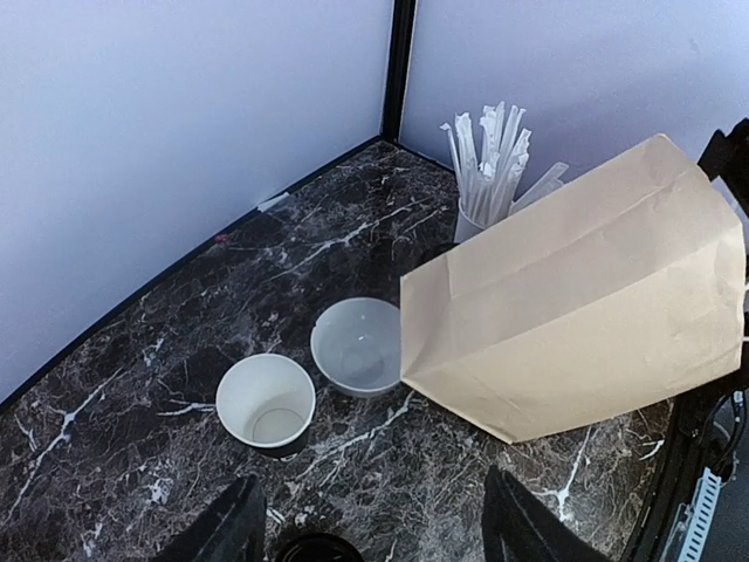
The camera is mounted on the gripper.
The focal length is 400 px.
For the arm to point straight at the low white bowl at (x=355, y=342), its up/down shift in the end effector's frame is 16.9 centimetres down.
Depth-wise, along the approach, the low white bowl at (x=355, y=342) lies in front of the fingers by 34.0 centimetres.
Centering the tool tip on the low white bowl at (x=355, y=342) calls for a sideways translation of 1.6 centimetres to the left.
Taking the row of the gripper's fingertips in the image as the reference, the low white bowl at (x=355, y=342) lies above it.
